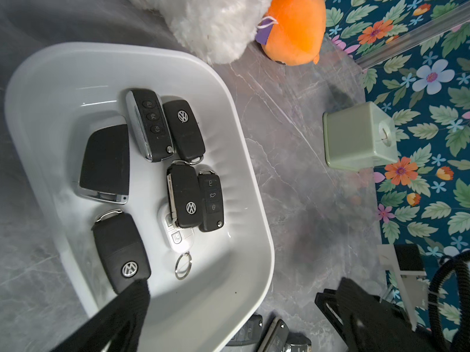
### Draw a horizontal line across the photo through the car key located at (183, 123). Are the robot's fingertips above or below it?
below

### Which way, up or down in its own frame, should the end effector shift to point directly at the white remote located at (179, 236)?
down

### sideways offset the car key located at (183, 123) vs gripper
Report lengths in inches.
left by 2.8

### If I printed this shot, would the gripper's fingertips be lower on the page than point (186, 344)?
no

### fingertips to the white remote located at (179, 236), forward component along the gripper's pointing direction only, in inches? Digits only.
3.9

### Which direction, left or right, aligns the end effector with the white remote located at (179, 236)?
left

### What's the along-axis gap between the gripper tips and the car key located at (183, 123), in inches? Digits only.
6.3

